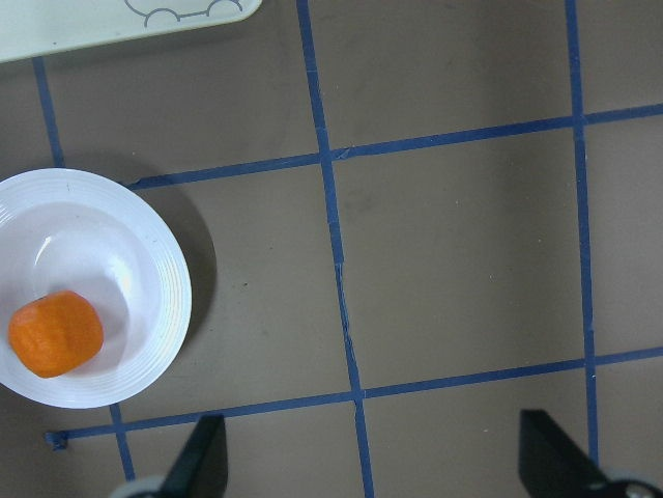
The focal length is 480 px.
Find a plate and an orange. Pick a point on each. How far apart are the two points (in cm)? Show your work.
Plate: at (77, 232), depth ≈ 45.3 cm
Orange: at (56, 331), depth ≈ 41.4 cm
Difference across the image ≈ 8.6 cm
Depth difference = 45.3 - 41.4 = 3.9 cm
Distance = sqrt(difference across the image^2 + depth difference^2) = sqrt(8.6^2 + 3.9^2) = 9.4 cm
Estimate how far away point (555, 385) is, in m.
0.497
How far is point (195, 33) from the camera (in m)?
0.435
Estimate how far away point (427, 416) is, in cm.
50.0
